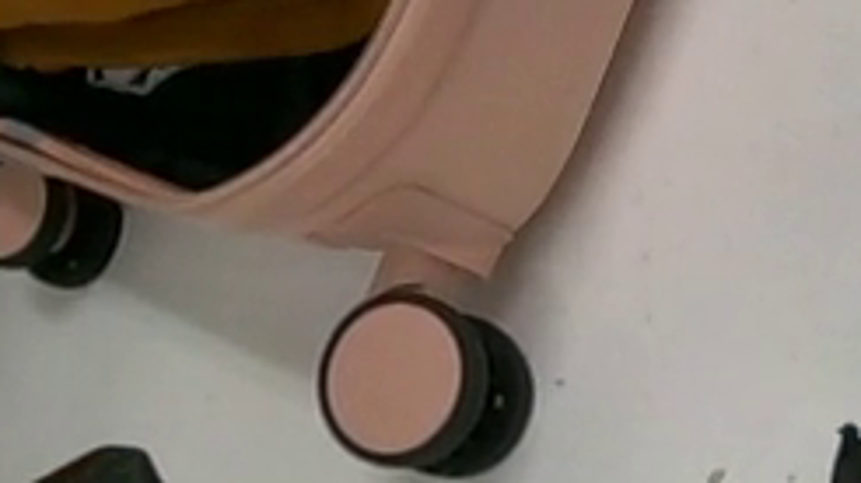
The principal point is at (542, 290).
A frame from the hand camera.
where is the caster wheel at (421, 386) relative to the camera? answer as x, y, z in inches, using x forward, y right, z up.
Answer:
(16.3, -1.4, -1.1)
